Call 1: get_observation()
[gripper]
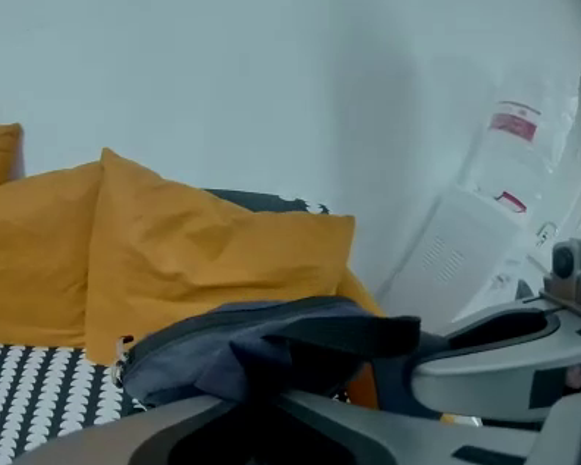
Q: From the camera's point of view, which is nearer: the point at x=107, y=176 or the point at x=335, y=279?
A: The point at x=107, y=176 is closest.
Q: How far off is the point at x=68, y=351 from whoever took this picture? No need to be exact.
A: Maybe 26 cm.
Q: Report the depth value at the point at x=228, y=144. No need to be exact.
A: Roughly 48 cm.
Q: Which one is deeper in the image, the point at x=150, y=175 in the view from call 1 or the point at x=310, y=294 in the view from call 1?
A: It would be the point at x=310, y=294 in the view from call 1.
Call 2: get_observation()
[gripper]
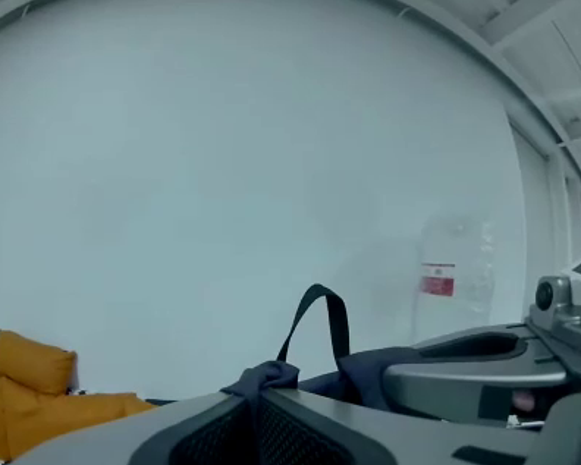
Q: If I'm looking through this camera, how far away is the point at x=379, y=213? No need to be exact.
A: About 82 cm.
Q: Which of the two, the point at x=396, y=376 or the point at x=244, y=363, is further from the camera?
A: That would be the point at x=244, y=363.
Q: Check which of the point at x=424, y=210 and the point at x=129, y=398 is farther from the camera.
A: Probably the point at x=424, y=210.
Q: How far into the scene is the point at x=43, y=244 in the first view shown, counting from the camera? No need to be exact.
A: About 23 cm from the camera.
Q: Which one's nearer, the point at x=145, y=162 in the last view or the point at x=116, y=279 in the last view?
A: The point at x=116, y=279 in the last view is closer to the camera.
